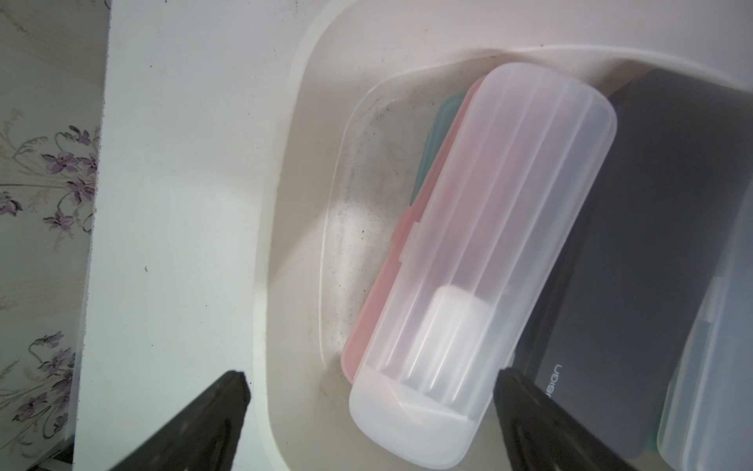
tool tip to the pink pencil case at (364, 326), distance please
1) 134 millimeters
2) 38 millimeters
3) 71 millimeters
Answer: 3
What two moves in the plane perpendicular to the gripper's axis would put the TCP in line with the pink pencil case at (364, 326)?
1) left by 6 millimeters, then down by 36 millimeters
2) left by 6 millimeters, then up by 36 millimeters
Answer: 1
